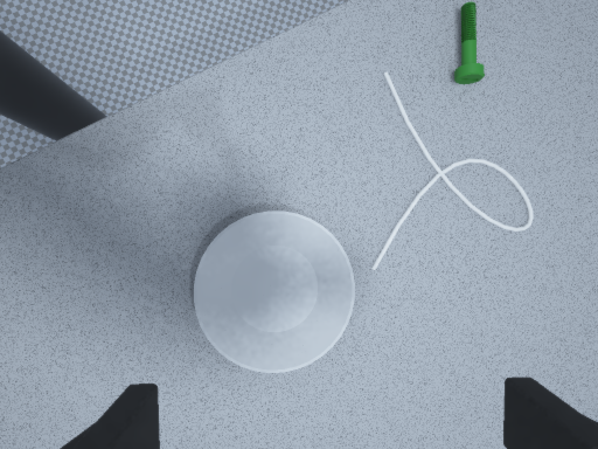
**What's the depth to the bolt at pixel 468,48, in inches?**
16.0 in.

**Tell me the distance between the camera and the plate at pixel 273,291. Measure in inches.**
15.4 in.

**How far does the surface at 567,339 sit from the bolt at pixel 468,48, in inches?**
14.0 in.

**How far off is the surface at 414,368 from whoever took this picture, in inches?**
16.2 in.

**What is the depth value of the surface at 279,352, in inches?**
15.0 in.

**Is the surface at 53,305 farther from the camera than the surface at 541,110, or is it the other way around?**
The surface at 541,110.

